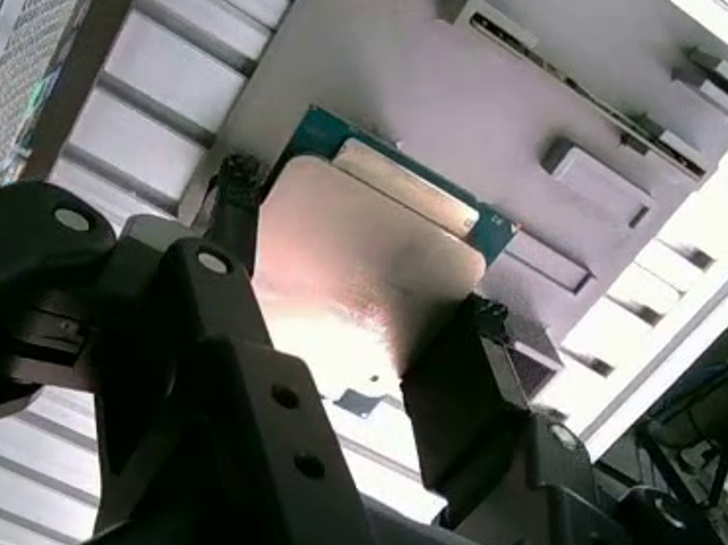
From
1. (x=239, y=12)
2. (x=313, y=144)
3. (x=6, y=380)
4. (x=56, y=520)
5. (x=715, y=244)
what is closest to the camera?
(x=6, y=380)

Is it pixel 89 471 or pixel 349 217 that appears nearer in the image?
pixel 349 217

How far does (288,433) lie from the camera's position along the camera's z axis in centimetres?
7.9

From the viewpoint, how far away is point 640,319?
451 mm

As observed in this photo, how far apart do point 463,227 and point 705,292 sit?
346 millimetres

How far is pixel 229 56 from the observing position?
0.366m

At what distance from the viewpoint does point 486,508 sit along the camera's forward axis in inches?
4.49

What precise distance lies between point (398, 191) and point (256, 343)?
54 mm

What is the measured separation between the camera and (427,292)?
14.7cm

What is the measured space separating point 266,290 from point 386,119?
250 mm

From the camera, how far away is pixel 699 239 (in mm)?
432

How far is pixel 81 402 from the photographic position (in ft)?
1.438

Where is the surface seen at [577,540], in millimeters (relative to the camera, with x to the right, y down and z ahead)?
(25, 31, 91)

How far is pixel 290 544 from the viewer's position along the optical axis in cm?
6.6

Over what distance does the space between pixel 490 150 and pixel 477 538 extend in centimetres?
30.0

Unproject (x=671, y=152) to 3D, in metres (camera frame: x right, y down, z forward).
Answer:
(0.141, -0.055, 0.379)

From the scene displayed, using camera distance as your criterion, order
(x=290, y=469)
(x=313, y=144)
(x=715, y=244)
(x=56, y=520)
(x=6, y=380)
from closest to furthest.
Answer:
1. (x=290, y=469)
2. (x=6, y=380)
3. (x=313, y=144)
4. (x=715, y=244)
5. (x=56, y=520)

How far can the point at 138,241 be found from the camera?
115mm

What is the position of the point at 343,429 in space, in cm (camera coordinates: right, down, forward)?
(-1.3, 9.4, 46.1)

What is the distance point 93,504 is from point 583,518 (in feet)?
1.444

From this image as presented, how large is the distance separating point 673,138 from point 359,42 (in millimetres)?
149

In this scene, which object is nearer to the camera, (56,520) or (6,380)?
(6,380)

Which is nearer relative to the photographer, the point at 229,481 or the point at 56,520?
the point at 229,481
